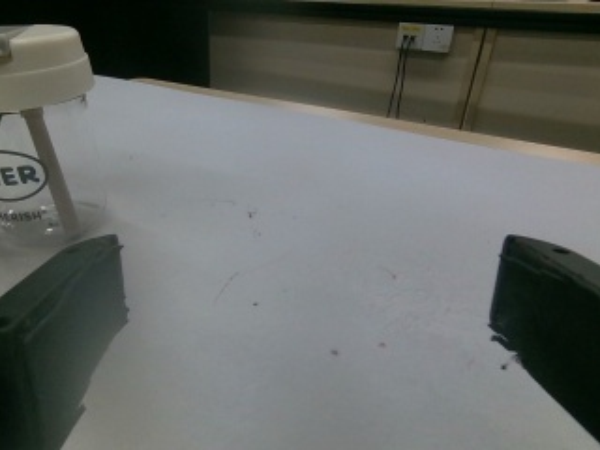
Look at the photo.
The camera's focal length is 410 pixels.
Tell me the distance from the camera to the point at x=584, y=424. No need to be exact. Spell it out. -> Seventy-seven millimetres
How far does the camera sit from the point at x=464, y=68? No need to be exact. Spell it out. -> One thousand four hundred one millimetres
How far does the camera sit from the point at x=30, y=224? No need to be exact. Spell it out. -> Two hundred twenty-one millimetres
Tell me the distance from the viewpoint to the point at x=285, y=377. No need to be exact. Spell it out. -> One hundred sixty-six millimetres
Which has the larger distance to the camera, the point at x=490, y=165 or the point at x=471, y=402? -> The point at x=490, y=165
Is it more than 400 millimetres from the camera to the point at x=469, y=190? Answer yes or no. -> No
